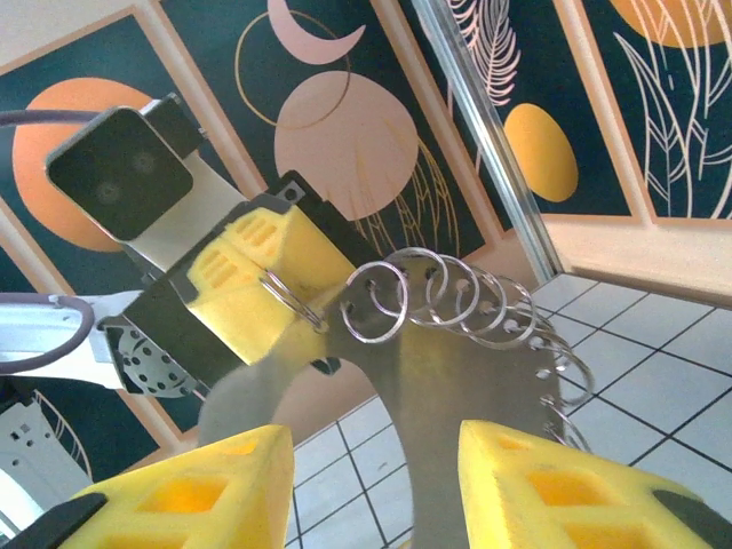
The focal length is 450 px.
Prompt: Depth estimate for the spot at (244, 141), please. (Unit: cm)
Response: 74.3

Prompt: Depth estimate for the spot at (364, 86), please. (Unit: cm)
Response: 77.9

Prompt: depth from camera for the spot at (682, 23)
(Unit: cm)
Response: 45.1

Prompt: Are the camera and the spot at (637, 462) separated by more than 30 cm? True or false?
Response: true

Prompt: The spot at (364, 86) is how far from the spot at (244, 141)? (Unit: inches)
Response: 8.9

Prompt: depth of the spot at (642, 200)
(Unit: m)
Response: 0.618

